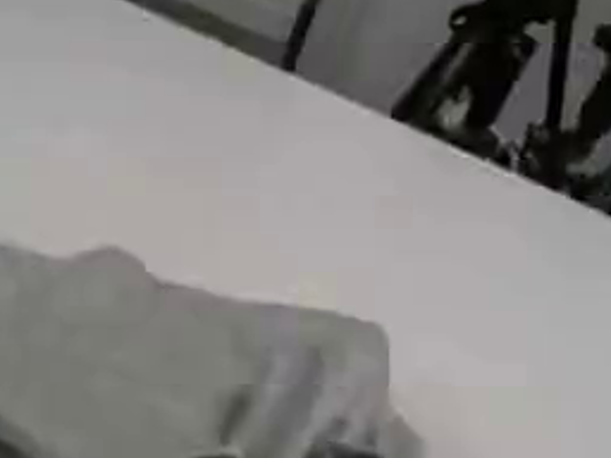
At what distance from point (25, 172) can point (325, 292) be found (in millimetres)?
155

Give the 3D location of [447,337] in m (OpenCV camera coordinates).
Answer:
(0.072, 0.056, 0.399)

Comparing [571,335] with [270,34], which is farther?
[270,34]

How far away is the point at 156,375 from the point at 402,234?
0.222 m

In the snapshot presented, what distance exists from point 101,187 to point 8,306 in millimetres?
105

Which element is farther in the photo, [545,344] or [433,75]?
[433,75]

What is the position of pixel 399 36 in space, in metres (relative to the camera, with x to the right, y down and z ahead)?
(0.160, -0.328, 1.393)

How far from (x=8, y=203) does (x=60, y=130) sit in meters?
0.085

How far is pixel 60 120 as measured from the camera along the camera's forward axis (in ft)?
1.396

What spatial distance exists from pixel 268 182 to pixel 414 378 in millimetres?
154

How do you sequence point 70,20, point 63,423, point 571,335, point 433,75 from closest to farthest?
point 63,423 → point 571,335 → point 70,20 → point 433,75

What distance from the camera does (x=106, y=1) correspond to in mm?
618

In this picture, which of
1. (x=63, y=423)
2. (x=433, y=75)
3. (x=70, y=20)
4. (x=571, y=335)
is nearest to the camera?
(x=63, y=423)

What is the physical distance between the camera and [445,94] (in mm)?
1108

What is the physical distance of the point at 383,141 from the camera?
58.5 centimetres

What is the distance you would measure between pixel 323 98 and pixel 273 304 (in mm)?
297

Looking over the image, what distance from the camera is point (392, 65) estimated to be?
1423 millimetres

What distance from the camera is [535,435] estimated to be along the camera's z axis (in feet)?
1.182

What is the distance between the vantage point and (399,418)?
32.6cm

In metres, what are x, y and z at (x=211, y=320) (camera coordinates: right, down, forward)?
(-0.040, 0.039, 0.327)

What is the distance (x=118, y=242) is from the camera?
350 millimetres

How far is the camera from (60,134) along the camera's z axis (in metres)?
0.412

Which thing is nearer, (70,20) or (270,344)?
(270,344)
